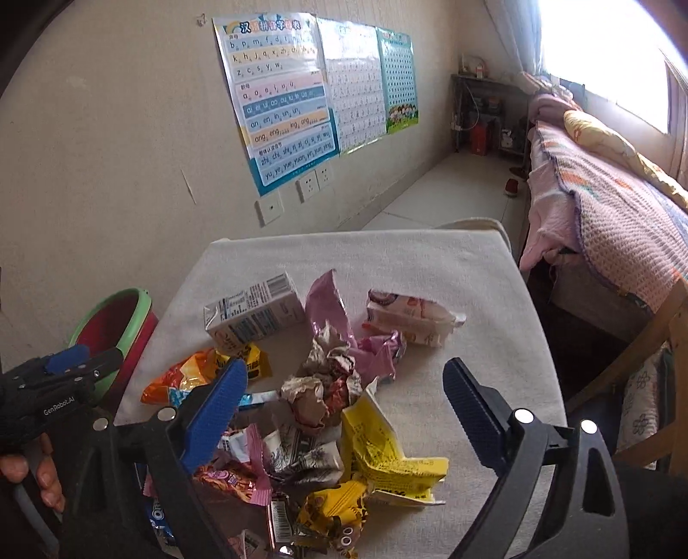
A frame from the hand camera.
distance from camera to the spot at 164,120?
(a) 40.6 centimeters (b) 27.0 centimeters (c) 92.0 centimeters (d) 61.2 centimeters
(a) 40.6 centimeters
Which sits in front relative to the camera, the pink foil wrapper at 331,310 or the white towel-covered table at 452,267?
(a) the pink foil wrapper (b) the white towel-covered table
(a) the pink foil wrapper
Which has more distance from the camera: the spot at 151,151 or the yellow paper packet at 387,456?
(a) the spot at 151,151 (b) the yellow paper packet at 387,456
(a) the spot at 151,151
i need the depth for the spot at 339,369
(a) 5.8 centimeters (b) 3.0 centimeters (c) 20.9 centimeters (d) 11.0 centimeters
(c) 20.9 centimeters
Depth estimate for the spot at 540,176, please.
(a) 125.6 centimeters (b) 12.8 centimeters (c) 27.4 centimeters (d) 58.6 centimeters
(d) 58.6 centimeters
